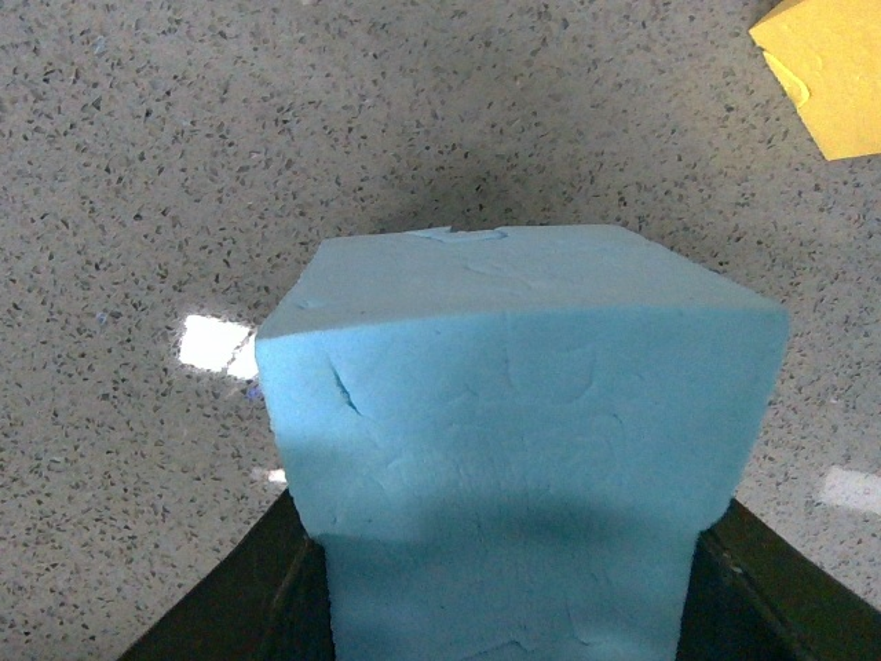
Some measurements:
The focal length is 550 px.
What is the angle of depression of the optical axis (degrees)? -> 78°
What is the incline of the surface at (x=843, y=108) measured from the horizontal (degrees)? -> 87°
